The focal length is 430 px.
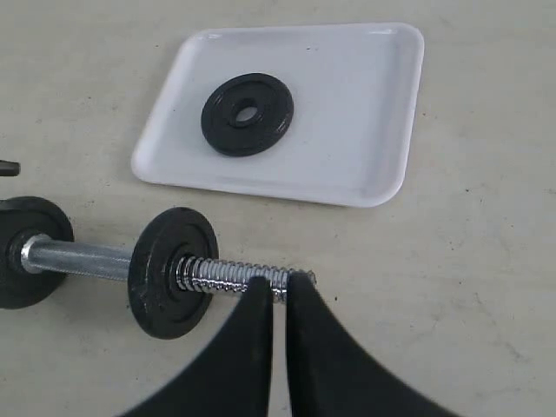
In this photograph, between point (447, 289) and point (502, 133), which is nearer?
point (447, 289)

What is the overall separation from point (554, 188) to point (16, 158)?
1.728ft

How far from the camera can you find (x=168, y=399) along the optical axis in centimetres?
6.4

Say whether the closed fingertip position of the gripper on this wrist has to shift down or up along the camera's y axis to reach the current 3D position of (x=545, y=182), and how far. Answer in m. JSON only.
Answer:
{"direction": "up", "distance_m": 0.039}

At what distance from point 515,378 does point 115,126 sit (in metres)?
0.424

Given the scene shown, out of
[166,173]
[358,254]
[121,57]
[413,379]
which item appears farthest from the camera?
[121,57]

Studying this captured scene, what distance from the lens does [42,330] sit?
0.376 metres

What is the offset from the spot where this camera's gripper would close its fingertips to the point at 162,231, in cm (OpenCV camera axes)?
(-7.8, -0.6, 16.8)

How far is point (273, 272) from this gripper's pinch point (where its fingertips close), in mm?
166

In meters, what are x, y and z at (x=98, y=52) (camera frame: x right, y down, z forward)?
(-0.221, -0.173, 0.538)

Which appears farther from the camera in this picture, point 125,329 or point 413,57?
point 413,57

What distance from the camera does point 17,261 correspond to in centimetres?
34.0

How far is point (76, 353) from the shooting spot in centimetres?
35.6

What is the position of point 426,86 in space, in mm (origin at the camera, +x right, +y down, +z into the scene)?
(132, -92, 378)

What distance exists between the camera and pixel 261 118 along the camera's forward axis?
0.397 m

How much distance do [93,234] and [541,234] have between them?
1.223ft

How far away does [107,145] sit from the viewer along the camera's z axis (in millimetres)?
458

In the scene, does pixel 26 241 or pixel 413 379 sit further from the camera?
pixel 26 241

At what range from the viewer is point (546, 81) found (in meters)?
0.348

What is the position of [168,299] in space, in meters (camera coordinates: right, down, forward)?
(-0.073, 0.074, 0.292)

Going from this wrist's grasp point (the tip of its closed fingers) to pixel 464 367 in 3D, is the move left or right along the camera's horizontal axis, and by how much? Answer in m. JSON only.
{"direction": "right", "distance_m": 0.117}

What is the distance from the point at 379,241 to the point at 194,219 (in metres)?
0.141

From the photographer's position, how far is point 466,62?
1.237 feet

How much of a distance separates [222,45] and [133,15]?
0.524ft

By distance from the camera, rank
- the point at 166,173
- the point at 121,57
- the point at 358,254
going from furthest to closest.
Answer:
1. the point at 121,57
2. the point at 166,173
3. the point at 358,254

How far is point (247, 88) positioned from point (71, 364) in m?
0.287

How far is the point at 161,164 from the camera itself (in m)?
0.423
